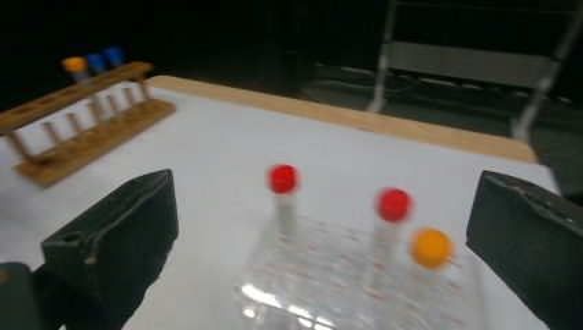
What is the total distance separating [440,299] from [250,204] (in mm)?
225

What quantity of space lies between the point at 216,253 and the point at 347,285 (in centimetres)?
15.2

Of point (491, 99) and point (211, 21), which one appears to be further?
point (491, 99)

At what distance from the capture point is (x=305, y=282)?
0.677 feet

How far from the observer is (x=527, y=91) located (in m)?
1.826

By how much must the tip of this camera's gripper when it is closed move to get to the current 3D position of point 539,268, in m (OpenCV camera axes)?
(0.047, 0.017, -0.046)

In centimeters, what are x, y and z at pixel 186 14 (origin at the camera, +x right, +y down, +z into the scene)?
(-51.6, -74.1, 146.7)

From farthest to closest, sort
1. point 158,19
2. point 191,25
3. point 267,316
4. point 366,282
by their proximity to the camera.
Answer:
point 191,25 → point 158,19 → point 267,316 → point 366,282

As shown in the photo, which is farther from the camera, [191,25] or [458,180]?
[191,25]

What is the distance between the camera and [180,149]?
454mm

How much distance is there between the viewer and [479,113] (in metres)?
1.726

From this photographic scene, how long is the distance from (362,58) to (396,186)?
1996mm

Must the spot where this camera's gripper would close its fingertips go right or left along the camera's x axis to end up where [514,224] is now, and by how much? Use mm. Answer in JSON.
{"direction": "right", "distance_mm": 46}

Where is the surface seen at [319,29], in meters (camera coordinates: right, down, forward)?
(0.198, -0.932, 2.057)

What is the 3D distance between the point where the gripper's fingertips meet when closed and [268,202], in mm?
252

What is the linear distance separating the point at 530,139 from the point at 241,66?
1.564 m

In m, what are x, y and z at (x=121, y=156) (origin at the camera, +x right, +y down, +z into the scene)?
(-0.254, -0.013, 0.446)

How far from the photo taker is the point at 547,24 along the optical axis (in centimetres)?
149.1

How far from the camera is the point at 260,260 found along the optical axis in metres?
0.217

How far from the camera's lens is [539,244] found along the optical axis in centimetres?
6.6

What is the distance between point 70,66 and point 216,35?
127.4 cm

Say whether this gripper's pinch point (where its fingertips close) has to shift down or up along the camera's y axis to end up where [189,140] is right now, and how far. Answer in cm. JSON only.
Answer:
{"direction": "up", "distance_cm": 4.4}

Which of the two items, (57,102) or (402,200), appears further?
(57,102)

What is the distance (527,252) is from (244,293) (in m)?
0.171

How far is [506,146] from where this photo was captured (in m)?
0.463

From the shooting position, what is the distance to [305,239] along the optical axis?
0.755ft

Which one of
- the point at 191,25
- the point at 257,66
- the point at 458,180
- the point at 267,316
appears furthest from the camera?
the point at 257,66
